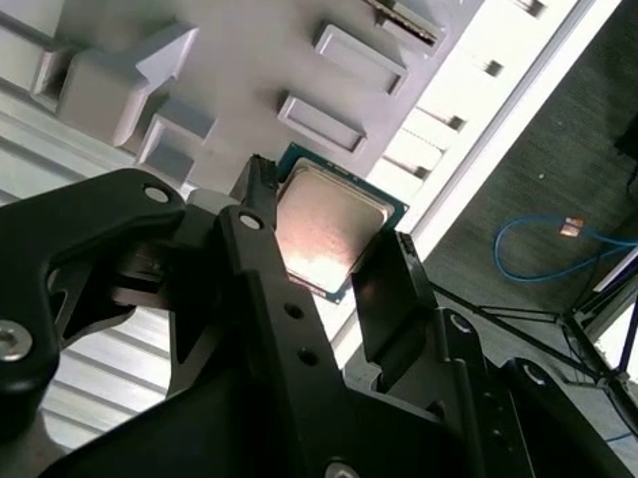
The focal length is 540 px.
- What's the camera depth reading for the spot at [584, 80]?
A: 118.5cm
B: 187.8cm
- A
- Which is more close to camera, the spot at [387, 406] or the spot at [486, 239]?
A: the spot at [387, 406]
B: the spot at [486, 239]
- A
- Figure out whether the spot at [455, 397] or the spot at [217, 179] is nearer the camera.
A: the spot at [455, 397]
B: the spot at [217, 179]
- A
- is the spot at [497, 395] closer than 20cm to the camera
A: No
B: Yes
- B
- Guess how far the spot at [478, 67] is from the lens.
A: 34.7cm
B: 74.2cm
C: 108.5cm
D: 50.7cm
- A
- How far do you reckon the spot at [584, 80] is from the spot at [387, 406]?
A: 371.4cm
B: 128.2cm
C: 75.3cm
D: 218.2cm
- B
